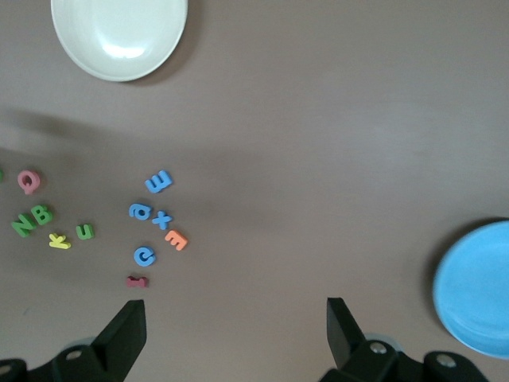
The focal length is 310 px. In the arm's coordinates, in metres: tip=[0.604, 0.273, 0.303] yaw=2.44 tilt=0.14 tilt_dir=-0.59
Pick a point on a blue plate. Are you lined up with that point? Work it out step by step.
Blue plate: at (471, 286)
Where the gripper would land: (276, 205)
Error right in the picture ≈ 0.283 m
Error up in the picture ≈ -0.115 m
Picture right, in the arm's axes = (cos(yaw), sin(yaw)) = (cos(2.44), sin(2.44)) = (-0.764, 0.645)
Picture up, in the arm's axes = (-sin(yaw), cos(yaw)) = (-0.645, -0.764)
Move = error right · picture right + error up · picture up = 0.283 · (-0.764, 0.645) + (-0.115) · (-0.645, -0.764) = (-0.142, 0.270) m
Goal = tip + move = (0.604, 0.273) + (-0.142, 0.270) = (0.462, 0.543) m
Length of the move = √((-0.142)² + 0.270²) = 0.305 m
Lined up (within 0.02 m)? 0.305 ≥ 0.02, so no
